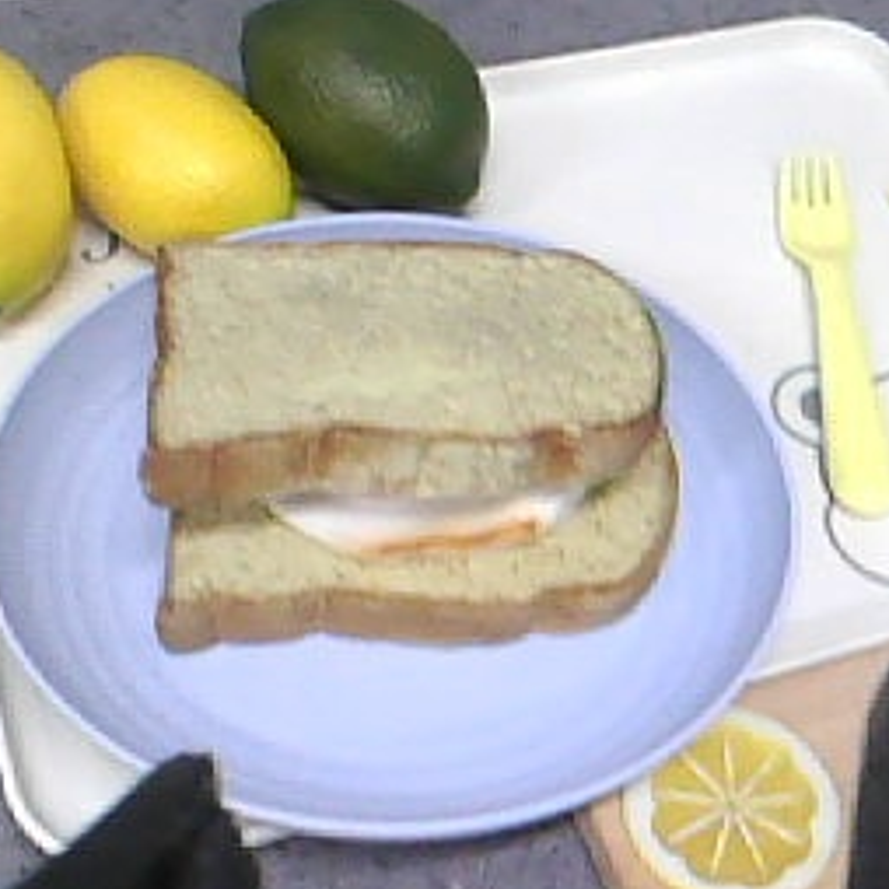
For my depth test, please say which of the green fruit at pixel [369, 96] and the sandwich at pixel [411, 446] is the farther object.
green fruit

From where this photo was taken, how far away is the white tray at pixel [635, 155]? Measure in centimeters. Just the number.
61.8

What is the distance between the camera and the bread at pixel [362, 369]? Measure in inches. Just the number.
18.1

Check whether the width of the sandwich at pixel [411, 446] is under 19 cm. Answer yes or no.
yes

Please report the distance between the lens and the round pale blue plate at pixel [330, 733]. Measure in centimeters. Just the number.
45.8

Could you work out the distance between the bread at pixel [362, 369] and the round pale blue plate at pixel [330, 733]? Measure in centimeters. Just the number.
9.8

